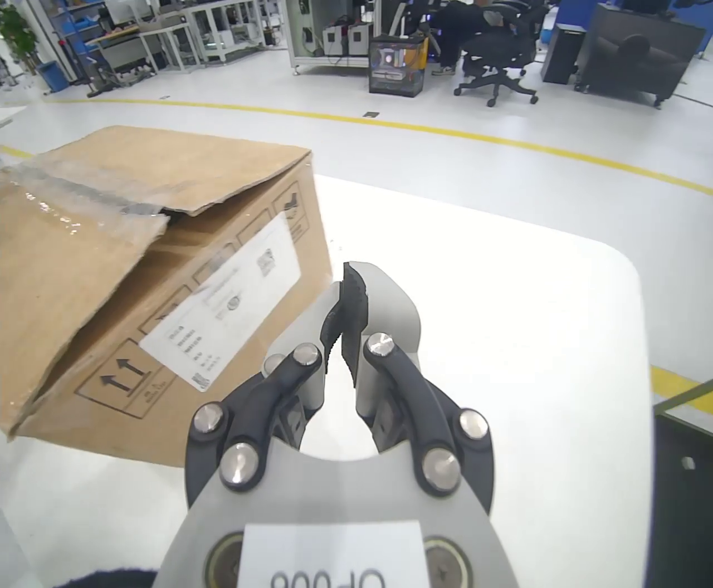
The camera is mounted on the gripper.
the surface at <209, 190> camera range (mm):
171
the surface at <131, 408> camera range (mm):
150
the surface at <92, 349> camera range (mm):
123
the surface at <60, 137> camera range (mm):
2576
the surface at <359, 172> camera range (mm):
1631
